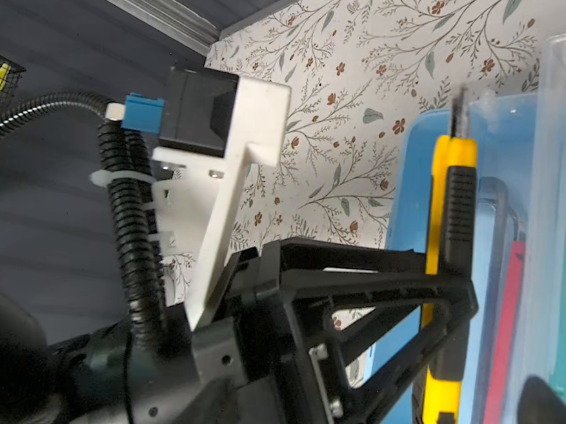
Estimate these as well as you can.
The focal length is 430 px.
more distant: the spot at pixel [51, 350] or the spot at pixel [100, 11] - The spot at pixel [100, 11].
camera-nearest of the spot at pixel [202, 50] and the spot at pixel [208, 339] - The spot at pixel [208, 339].
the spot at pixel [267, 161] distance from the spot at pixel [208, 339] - 61 mm.
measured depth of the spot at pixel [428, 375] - 184 mm.
